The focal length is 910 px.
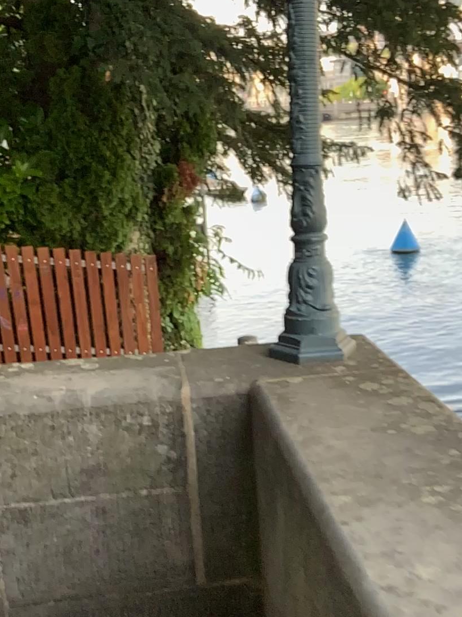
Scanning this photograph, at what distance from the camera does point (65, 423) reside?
2469mm

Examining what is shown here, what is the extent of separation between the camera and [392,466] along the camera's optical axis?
6.02 feet

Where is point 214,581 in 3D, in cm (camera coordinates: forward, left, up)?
(261, 5, -80)

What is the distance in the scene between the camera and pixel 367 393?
2296 millimetres

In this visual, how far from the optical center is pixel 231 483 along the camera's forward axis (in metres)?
2.55

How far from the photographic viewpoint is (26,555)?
2525 mm

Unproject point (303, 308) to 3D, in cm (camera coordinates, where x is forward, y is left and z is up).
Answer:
(266, -21, 0)

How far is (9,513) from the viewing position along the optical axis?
98.3 inches

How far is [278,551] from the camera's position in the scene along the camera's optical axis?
2.16m

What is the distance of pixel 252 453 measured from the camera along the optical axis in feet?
8.11

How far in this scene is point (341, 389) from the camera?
234 centimetres

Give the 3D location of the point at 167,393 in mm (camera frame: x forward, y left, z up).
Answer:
(2501, 175, -235)
